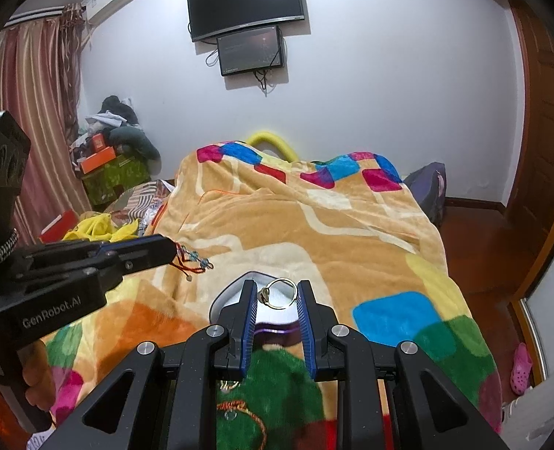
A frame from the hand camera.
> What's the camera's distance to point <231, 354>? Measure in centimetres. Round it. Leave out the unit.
7
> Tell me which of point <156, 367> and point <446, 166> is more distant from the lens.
point <446, 166>
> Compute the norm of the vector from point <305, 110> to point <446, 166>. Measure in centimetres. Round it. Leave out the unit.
108
